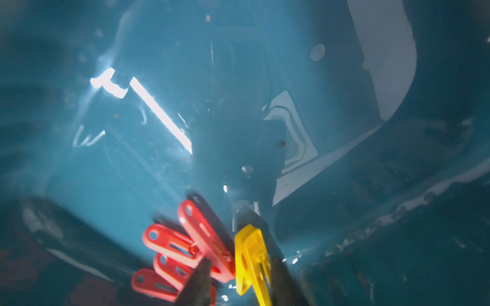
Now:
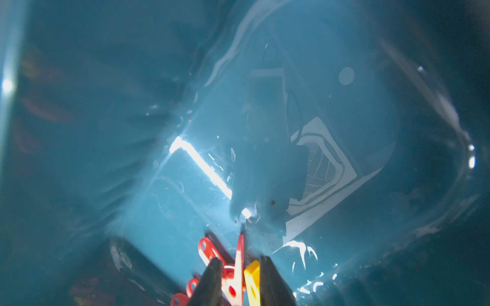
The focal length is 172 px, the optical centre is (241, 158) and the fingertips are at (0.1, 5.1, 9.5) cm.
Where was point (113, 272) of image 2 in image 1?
[32, 244]
